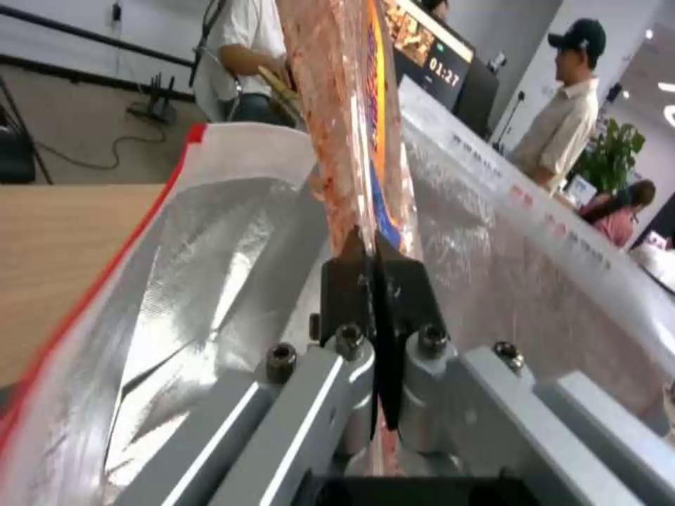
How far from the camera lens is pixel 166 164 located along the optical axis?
2.217m

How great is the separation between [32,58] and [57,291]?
2608 mm

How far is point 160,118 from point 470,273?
2.758 meters

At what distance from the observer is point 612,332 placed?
225 millimetres

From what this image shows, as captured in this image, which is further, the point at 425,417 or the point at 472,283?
the point at 472,283

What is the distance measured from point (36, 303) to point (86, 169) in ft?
5.968

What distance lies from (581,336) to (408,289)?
0.195m

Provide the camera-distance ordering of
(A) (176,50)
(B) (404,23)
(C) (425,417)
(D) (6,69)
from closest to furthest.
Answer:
(C) (425,417)
(B) (404,23)
(D) (6,69)
(A) (176,50)

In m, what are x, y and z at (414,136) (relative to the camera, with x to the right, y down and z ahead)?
(0.064, -0.074, 0.290)

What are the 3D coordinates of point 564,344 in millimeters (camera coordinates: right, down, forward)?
(162, 49, 244)

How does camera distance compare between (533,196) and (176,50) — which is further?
(176,50)

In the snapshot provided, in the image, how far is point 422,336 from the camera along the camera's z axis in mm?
94

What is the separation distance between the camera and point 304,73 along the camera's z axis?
0.135m

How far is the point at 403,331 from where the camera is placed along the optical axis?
10.0 cm

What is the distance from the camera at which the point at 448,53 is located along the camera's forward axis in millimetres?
1268

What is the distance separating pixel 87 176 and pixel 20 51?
978mm

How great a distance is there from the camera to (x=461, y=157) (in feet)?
0.966

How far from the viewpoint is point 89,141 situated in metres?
1.992

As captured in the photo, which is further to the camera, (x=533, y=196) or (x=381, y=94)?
(x=533, y=196)

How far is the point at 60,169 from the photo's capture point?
1.737 metres

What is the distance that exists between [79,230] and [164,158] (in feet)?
6.537

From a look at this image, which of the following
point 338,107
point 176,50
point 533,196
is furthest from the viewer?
point 176,50

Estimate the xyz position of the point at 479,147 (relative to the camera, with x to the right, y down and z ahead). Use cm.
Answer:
(12.0, -6.8, 29.2)
